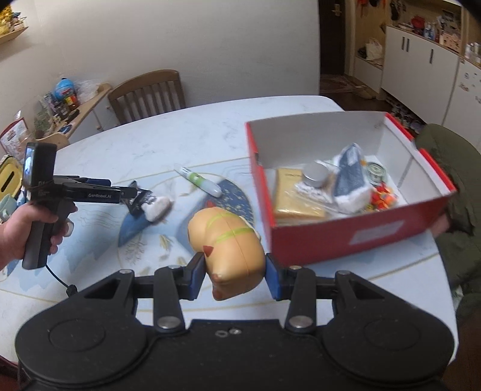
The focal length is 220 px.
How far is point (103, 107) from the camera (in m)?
0.98
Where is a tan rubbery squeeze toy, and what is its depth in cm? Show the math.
Location: (228, 244)
Endpoints: (204, 258), (258, 234)
Apparent size = sqrt((258 - 204)^2 + (258 - 234)^2) = 59 px
True size ≈ 3.6 cm
Distance = focal length * true size / apparent size = 220 * 3.6 / 59 = 13.4 cm
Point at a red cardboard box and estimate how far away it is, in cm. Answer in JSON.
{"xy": [355, 235], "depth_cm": 23.0}
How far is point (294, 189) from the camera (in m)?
0.33
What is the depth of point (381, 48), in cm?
170.6
